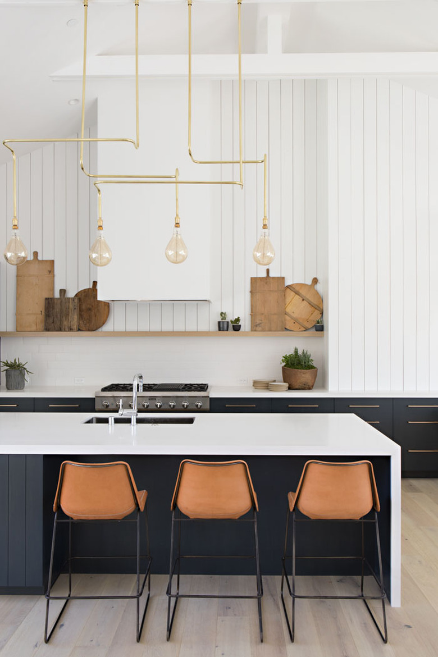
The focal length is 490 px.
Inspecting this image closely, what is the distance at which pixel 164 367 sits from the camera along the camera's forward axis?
5484mm

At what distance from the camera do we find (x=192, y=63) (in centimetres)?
413

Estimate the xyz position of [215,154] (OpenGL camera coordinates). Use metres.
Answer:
(-0.03, 1.94, -5.45)

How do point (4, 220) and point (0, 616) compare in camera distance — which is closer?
point (0, 616)

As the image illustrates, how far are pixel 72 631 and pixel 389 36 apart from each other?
512 centimetres

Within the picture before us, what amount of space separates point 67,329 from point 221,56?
317 cm

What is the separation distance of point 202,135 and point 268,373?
2.61 metres

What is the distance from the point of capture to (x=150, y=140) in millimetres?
4883

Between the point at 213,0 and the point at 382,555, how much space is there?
3380mm

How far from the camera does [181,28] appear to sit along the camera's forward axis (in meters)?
4.58

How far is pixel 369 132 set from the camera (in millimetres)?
5008

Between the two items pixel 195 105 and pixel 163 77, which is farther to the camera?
pixel 195 105

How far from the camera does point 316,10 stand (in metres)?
4.55

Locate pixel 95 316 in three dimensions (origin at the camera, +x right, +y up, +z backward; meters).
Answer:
(-1.38, 0.13, -5.45)

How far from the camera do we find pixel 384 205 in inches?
197

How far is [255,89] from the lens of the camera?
217 inches

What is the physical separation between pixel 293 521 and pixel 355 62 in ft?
12.0

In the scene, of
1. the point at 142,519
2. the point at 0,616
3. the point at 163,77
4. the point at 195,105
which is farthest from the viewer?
the point at 195,105

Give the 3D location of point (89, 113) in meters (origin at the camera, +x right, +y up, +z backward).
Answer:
(-1.38, 2.30, -5.24)

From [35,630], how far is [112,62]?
4.22 metres

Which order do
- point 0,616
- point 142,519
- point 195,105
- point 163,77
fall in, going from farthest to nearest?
point 195,105 > point 163,77 > point 142,519 > point 0,616

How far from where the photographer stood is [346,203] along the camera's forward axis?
5020mm

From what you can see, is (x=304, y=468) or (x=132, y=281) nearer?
(x=304, y=468)
